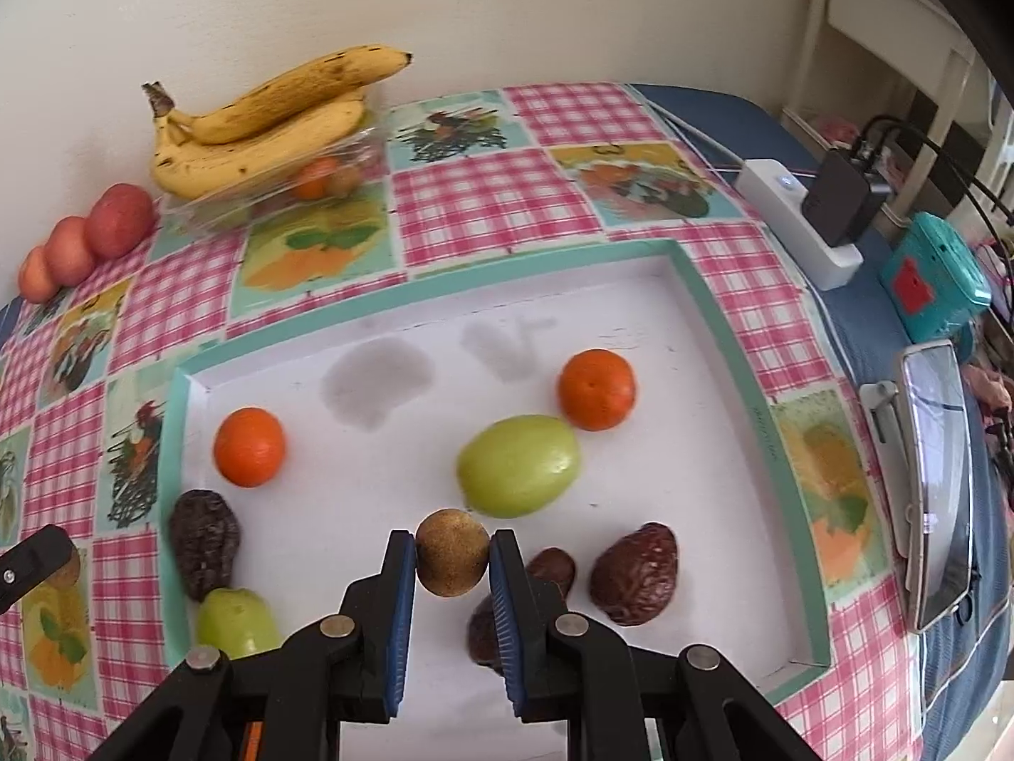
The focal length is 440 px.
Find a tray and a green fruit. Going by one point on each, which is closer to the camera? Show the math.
Tray: at (478, 345), depth ≈ 22.0 cm
Green fruit: at (521, 460), depth ≈ 16.0 cm
Compare the depths: 16.0 < 22.0
Answer: green fruit
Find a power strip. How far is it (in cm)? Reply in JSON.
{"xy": [767, 184], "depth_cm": 21.8}
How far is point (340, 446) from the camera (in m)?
0.211
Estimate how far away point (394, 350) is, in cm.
22.6
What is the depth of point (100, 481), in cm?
23.3
